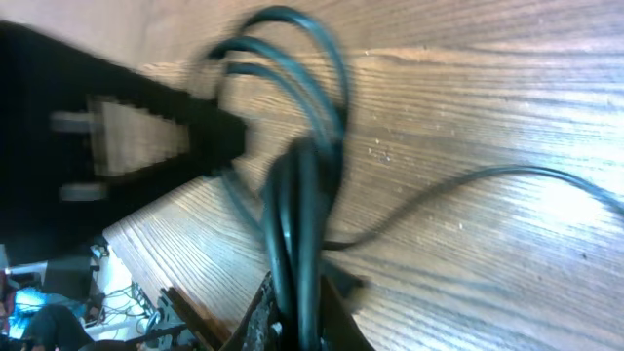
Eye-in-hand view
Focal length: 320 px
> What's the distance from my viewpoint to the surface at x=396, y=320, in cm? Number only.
25.0
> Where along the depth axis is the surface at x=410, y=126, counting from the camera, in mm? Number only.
261
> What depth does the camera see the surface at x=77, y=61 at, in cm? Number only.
8.9
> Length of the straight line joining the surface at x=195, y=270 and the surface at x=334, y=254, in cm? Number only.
26.3
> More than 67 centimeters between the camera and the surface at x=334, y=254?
No.
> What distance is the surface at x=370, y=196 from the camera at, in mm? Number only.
280
